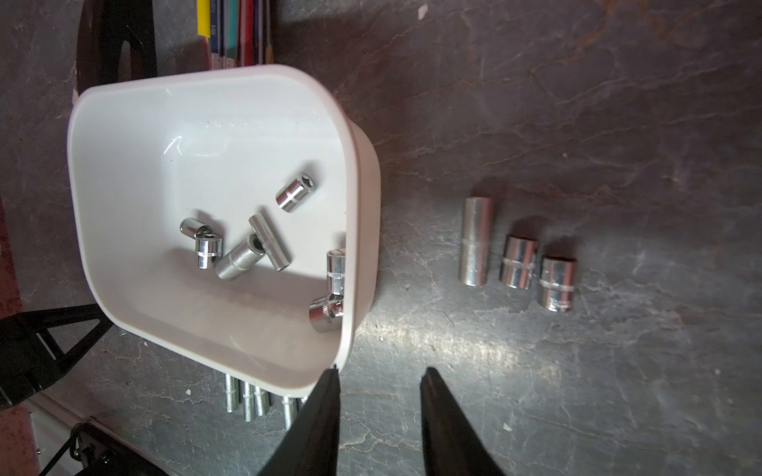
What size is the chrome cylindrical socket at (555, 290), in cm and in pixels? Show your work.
True size: about 2.7 cm
Endpoints: (554, 311), (559, 258)
Size in the image = sqrt((559 - 554)^2 + (311 - 258)^2) = 53 px
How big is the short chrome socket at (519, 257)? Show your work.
True size: about 2.6 cm
Endpoints: (514, 288), (523, 238)
Size in the image = sqrt((523 - 514)^2 + (288 - 238)^2) = 51 px
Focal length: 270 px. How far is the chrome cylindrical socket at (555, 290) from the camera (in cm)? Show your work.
Depth = focal length * true size / size in the image = 270 * 2.7 / 53 = 13.8 cm
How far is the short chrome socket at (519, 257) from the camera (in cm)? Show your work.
Depth = focal length * true size / size in the image = 270 * 2.6 / 51 = 13.8 cm
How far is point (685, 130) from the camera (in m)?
0.124
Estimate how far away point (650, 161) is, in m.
0.130
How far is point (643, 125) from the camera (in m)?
0.129
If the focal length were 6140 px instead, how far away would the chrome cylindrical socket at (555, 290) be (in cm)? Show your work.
Depth = focal length * true size / size in the image = 6140 * 2.7 / 53 = 312.8 cm
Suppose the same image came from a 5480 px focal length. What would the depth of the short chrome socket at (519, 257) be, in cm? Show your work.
Depth = focal length * true size / size in the image = 5480 * 2.6 / 51 = 279.4 cm
